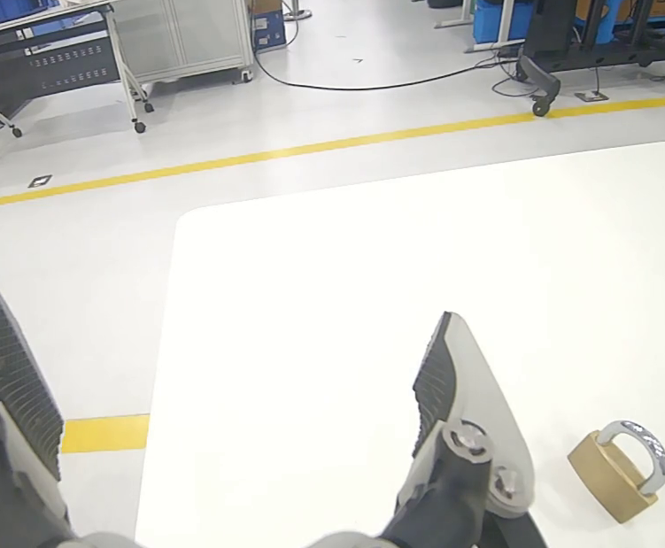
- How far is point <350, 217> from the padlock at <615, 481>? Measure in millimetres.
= 323
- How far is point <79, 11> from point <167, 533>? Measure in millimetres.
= 2888
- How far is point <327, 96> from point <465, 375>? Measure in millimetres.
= 2848
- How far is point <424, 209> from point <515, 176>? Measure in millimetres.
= 122
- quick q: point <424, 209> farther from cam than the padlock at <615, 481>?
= Yes.
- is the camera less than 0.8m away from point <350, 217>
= Yes.
